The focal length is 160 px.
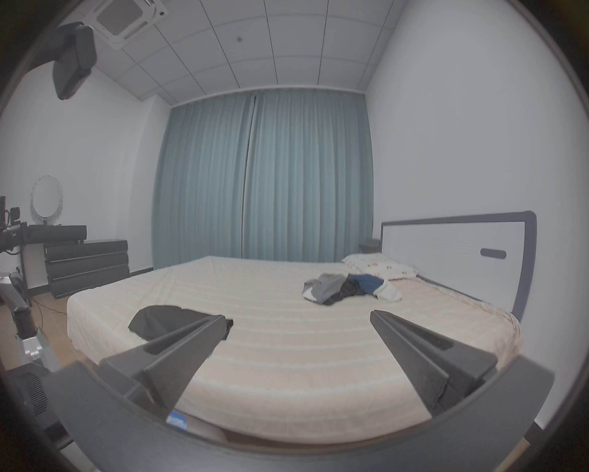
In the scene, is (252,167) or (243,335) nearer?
(243,335)

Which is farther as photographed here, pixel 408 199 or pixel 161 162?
pixel 161 162

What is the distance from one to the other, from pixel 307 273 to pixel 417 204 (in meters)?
1.061

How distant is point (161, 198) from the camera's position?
6.638ft

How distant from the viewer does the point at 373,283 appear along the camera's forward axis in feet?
2.515

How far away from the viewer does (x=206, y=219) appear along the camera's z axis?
6.580 ft

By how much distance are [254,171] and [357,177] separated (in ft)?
4.438

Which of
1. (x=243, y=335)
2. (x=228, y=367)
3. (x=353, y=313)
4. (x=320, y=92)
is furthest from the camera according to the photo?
(x=320, y=92)

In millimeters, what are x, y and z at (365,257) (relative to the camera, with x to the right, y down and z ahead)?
(670, 202, 1400)

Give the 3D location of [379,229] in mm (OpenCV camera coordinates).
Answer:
(1024, -86, 1775)

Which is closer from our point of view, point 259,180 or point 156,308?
point 156,308

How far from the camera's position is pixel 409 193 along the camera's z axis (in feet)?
3.903

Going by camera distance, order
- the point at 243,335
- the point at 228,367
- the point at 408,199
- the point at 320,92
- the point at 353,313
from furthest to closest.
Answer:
the point at 320,92 > the point at 408,199 > the point at 353,313 > the point at 243,335 > the point at 228,367

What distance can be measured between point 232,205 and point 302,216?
927mm

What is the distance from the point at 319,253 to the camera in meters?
2.002

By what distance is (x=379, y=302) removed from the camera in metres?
0.696

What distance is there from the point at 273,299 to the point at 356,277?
18.53 inches

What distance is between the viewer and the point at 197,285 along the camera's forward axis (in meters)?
0.819

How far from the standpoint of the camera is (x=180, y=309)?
1.689 feet

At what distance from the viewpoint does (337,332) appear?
19.08 inches

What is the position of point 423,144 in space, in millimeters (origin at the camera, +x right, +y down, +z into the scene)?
(1021, -719, 923)

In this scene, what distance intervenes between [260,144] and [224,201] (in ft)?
2.992

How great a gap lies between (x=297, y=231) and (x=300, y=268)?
0.696 m
